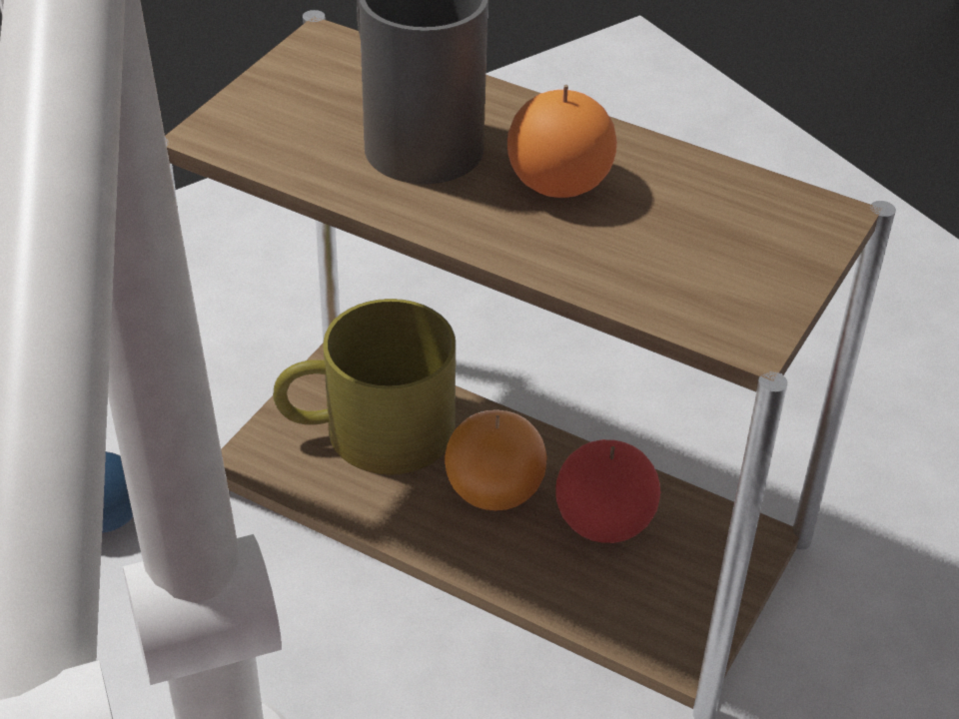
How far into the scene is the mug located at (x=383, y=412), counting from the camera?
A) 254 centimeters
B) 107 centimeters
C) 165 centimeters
B
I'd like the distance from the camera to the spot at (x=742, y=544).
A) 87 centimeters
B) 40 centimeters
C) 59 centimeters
A
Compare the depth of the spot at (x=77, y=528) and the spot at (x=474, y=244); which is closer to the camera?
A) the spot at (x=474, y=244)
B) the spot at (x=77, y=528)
B
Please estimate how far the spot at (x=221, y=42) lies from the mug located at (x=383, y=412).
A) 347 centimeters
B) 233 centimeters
B
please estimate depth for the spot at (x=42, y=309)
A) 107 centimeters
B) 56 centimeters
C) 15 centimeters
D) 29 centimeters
B
